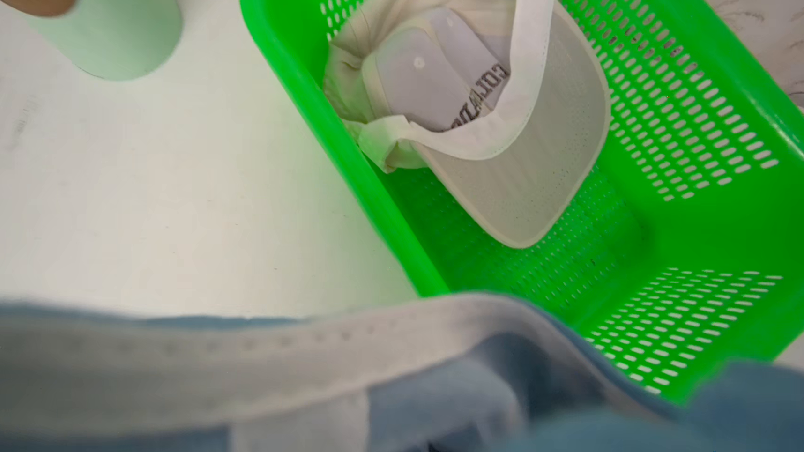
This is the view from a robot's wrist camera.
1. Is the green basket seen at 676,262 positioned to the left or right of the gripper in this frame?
right
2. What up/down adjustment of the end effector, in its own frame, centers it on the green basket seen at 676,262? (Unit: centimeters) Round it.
5 down
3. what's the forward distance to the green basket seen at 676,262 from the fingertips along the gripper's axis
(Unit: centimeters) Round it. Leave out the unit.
16
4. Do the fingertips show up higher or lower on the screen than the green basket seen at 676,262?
lower
